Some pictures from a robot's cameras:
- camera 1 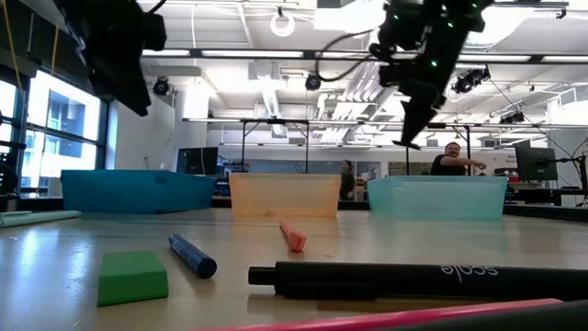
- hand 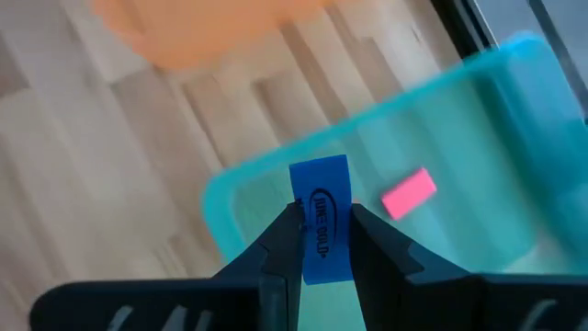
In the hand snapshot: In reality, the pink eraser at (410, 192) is 24 mm wide.
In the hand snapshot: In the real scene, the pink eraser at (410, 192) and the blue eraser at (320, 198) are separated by 167 mm, point to point.
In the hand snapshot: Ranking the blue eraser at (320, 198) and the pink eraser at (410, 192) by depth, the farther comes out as the pink eraser.
